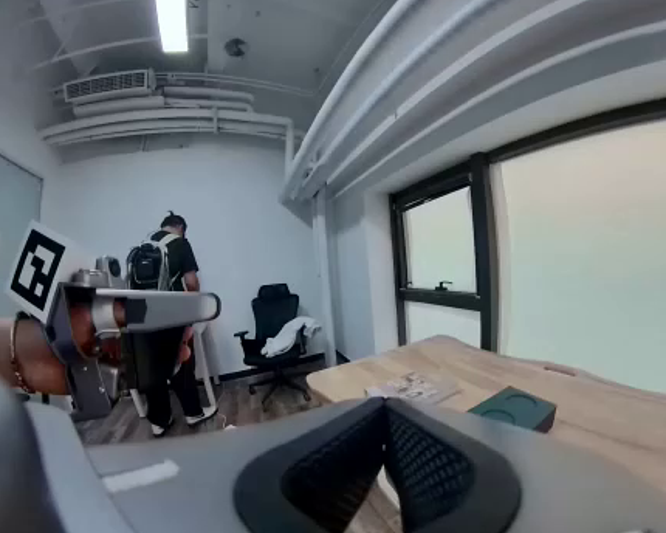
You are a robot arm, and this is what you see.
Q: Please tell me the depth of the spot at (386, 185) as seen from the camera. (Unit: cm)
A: 179.2 cm
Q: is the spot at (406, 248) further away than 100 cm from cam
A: yes
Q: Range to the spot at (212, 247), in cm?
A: 248.9 cm
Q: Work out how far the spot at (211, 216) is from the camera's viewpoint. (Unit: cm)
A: 248.3 cm
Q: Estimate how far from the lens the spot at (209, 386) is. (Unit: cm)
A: 201.8 cm
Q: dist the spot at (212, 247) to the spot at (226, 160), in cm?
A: 98.0 cm
